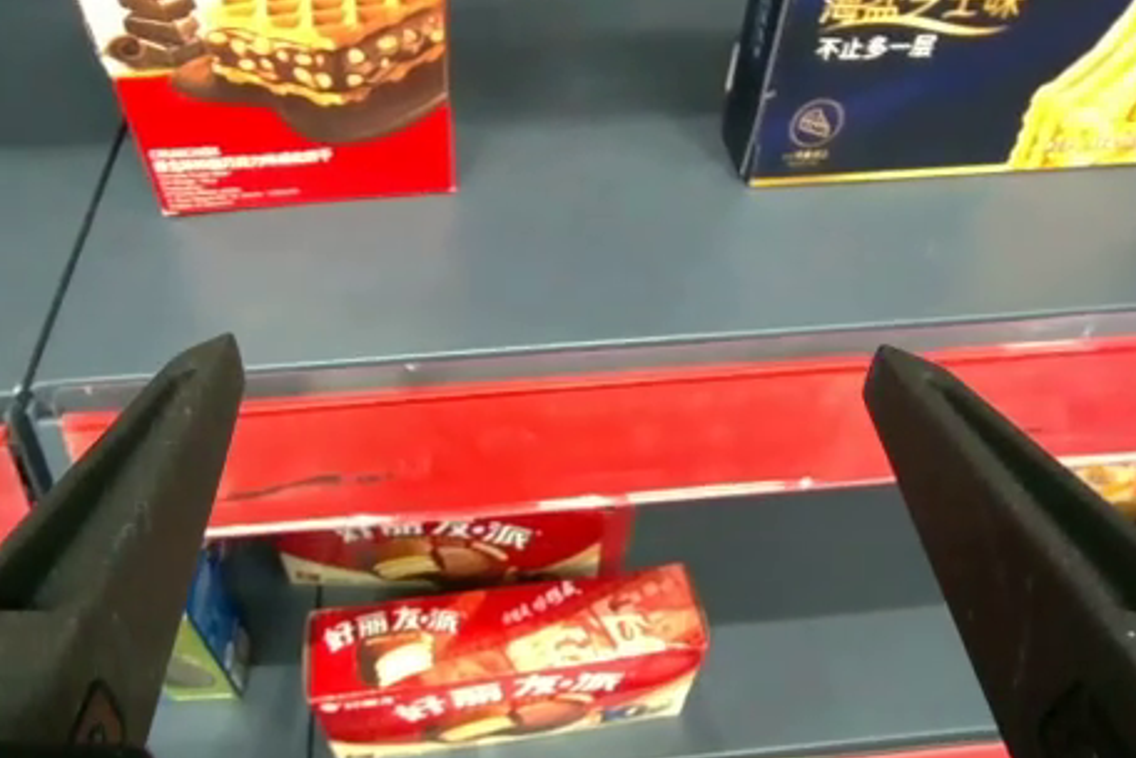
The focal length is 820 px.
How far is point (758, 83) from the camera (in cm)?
25.7
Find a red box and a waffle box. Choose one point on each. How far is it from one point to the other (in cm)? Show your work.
Red box: pixel (546, 657), depth ≈ 48.4 cm
Waffle box: pixel (940, 58), depth ≈ 24.9 cm
Gap across the image ≈ 28.2 cm
Depth gap = 48.4 − 24.9 = 23.5 cm
Distance = √(gap across the image² + depth gap²) = √(28.2² + 23.5²) = 36.7 cm
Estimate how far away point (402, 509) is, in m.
0.24
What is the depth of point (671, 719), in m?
0.57
